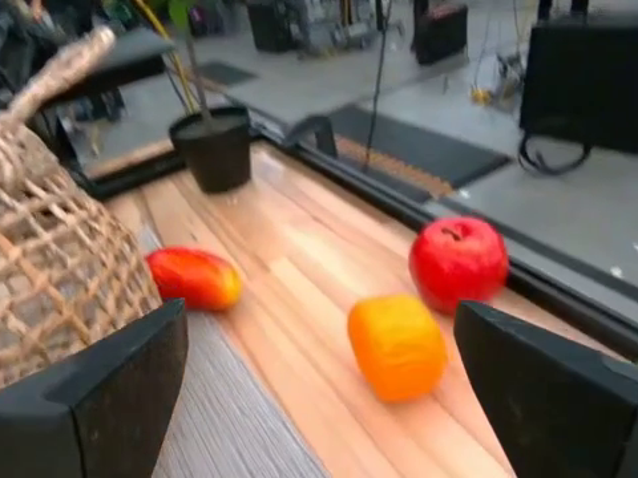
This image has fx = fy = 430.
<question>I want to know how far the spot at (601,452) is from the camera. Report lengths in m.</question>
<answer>0.067 m</answer>
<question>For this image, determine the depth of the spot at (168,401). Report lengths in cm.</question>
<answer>8.8 cm</answer>
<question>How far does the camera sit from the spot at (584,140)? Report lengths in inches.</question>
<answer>85.8 in</answer>
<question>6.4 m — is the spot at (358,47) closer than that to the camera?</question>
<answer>yep</answer>
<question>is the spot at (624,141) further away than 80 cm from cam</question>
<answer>yep</answer>
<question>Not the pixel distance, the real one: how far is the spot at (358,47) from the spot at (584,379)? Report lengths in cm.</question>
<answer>516.1 cm</answer>
